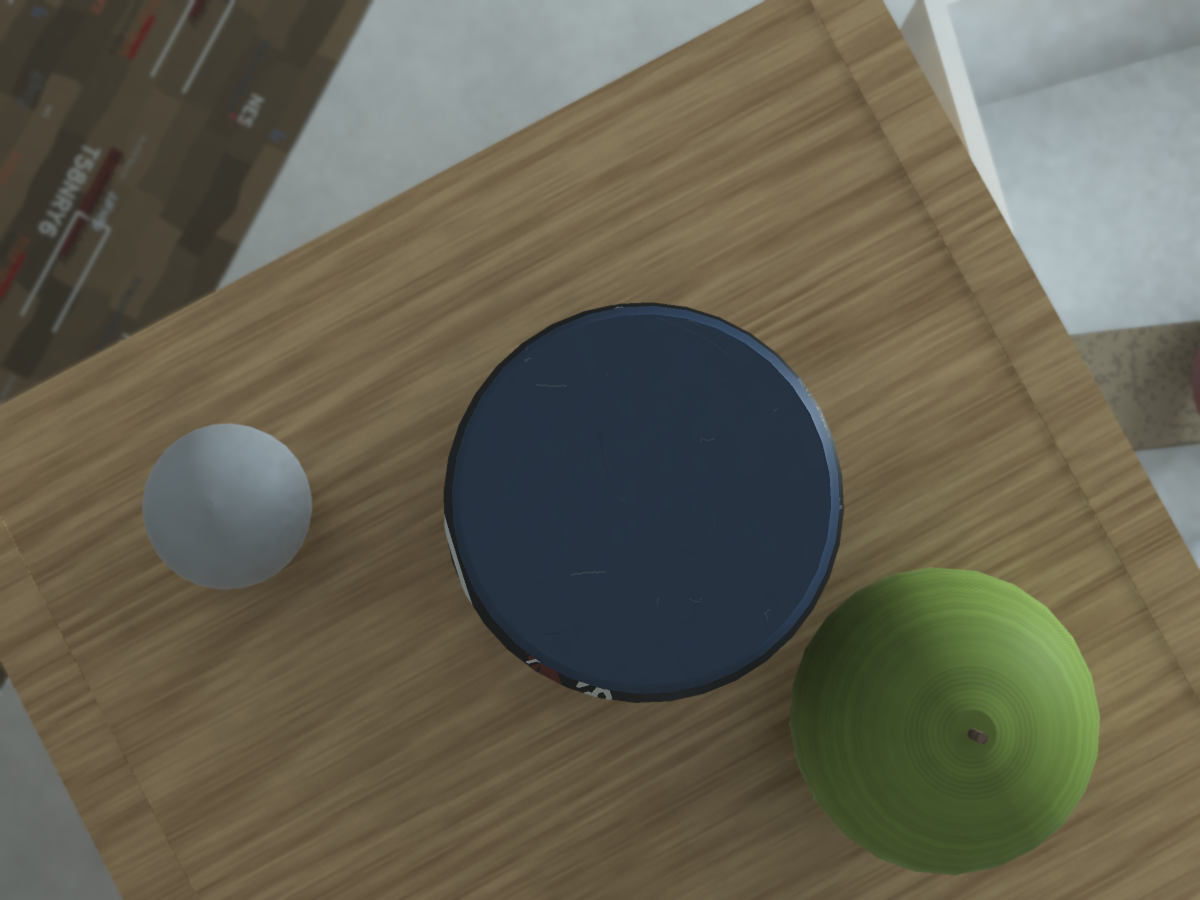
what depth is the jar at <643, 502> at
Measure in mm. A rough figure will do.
345
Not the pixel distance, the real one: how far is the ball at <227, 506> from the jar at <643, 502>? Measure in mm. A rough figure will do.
124
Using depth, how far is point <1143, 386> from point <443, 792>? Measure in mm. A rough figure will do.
488
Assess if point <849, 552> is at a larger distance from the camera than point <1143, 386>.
no
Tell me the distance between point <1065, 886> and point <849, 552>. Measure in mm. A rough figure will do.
106
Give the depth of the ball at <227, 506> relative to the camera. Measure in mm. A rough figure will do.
418
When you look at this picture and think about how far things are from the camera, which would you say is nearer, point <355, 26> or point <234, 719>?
point <234, 719>
